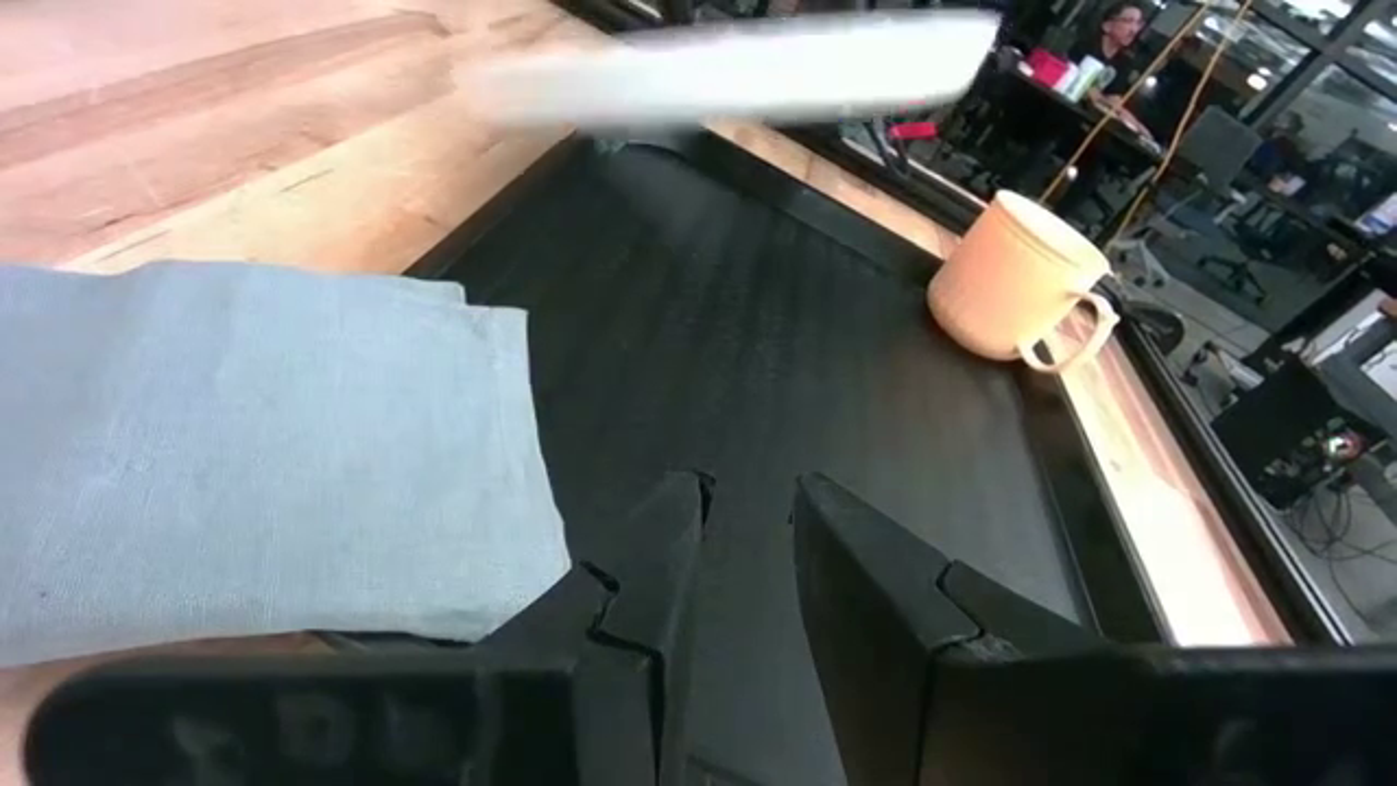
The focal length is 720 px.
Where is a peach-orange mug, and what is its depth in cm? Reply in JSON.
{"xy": [1016, 280], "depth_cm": 44.3}
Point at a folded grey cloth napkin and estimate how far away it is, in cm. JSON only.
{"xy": [241, 448], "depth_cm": 18.3}
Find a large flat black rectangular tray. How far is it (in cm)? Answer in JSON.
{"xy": [765, 328], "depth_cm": 38.2}
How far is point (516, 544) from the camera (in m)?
0.206
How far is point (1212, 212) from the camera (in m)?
3.686
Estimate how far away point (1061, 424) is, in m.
0.423
